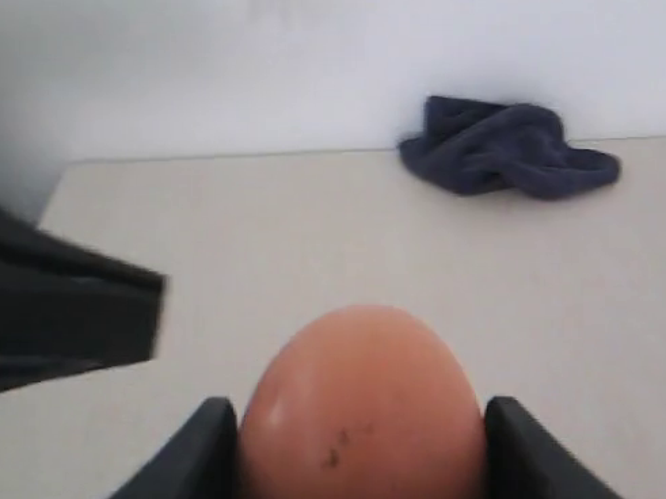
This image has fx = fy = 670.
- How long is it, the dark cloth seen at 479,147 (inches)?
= 8.5
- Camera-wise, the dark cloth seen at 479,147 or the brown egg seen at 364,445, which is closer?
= brown egg
